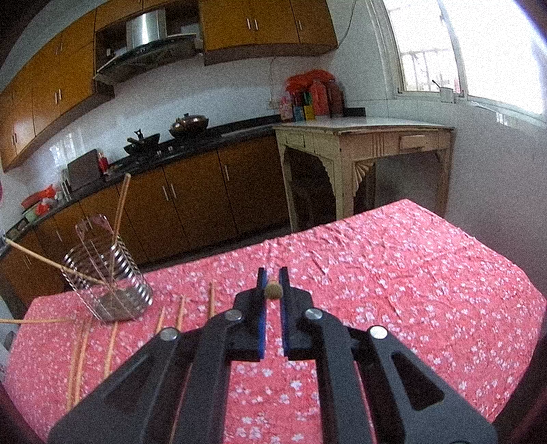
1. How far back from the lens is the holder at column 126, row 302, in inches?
10.3in.
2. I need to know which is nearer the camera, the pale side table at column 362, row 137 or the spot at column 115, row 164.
The pale side table at column 362, row 137.
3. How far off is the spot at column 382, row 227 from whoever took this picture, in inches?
15.8in.
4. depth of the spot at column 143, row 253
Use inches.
52.9in.
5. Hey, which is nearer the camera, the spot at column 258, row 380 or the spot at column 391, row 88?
The spot at column 258, row 380.
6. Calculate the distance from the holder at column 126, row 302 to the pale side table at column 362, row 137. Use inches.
29.6in.
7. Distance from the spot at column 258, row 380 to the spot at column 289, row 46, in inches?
75.3in.
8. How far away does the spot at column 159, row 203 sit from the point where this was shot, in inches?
48.7in.
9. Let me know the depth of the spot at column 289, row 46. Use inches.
49.0in.
